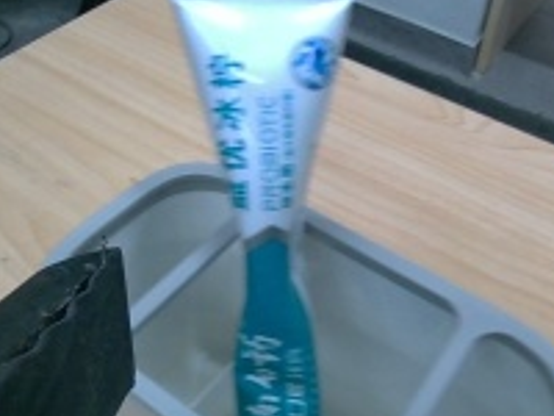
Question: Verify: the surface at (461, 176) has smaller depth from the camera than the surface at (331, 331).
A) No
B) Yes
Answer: A) No

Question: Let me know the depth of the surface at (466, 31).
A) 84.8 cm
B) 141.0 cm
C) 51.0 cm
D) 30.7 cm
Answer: B) 141.0 cm

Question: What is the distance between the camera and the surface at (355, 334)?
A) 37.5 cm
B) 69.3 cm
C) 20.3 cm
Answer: C) 20.3 cm

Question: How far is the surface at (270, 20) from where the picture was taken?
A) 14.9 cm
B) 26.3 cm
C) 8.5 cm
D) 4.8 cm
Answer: A) 14.9 cm

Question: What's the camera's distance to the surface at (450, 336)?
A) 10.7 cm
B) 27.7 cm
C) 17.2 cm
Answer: C) 17.2 cm

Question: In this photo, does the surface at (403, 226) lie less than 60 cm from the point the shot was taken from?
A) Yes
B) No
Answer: A) Yes

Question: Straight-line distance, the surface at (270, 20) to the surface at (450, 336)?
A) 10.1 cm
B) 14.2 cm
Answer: A) 10.1 cm

